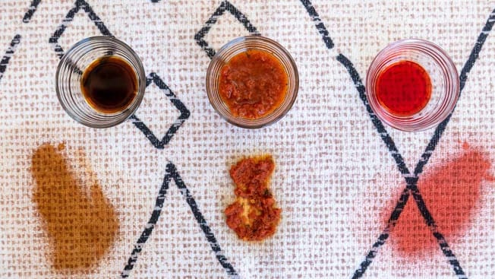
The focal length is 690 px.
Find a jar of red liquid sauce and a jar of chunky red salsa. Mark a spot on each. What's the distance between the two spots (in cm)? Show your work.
Jar of red liquid sauce: at (412, 85), depth ≈ 53.2 cm
Jar of chunky red salsa: at (252, 81), depth ≈ 52.2 cm
Gap in the image plane ≈ 12.3 cm
Depth gap = 53.2 - 52.2 = 1.0 cm
Total distance = sqrt(gap in the image plane^2 + depth gap^2) = sqrt(12.3^2 + 1.0^2) = 12.3 cm
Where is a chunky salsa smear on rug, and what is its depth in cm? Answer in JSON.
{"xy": [253, 200], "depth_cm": 53.5}
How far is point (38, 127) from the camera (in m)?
0.539
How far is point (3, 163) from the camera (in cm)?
54.0
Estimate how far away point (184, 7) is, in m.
0.537
